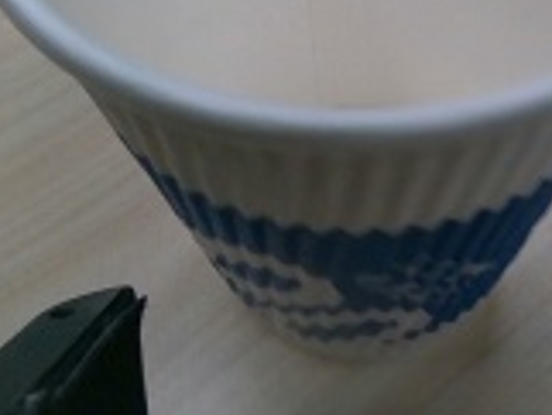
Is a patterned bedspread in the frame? no
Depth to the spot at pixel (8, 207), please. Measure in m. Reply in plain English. It's roughly 0.168 metres from the lens.
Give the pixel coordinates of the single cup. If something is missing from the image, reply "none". (354, 128)
